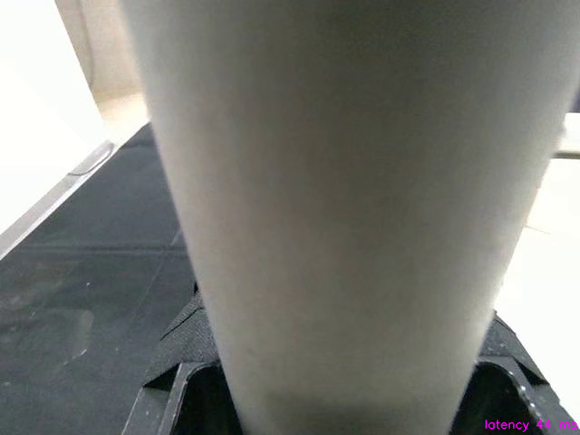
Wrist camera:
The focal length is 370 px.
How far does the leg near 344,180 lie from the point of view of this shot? 4.0 centimetres
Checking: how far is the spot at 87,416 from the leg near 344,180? 24.6 centimetres
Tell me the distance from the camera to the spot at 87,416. 21.4 centimetres
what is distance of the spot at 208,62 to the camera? 3.6 centimetres
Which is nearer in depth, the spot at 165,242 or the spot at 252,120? The spot at 252,120
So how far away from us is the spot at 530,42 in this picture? 3.5 centimetres
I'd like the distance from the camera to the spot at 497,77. 3.6 centimetres
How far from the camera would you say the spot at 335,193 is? 4.1 centimetres
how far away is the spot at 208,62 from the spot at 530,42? 3.1 centimetres
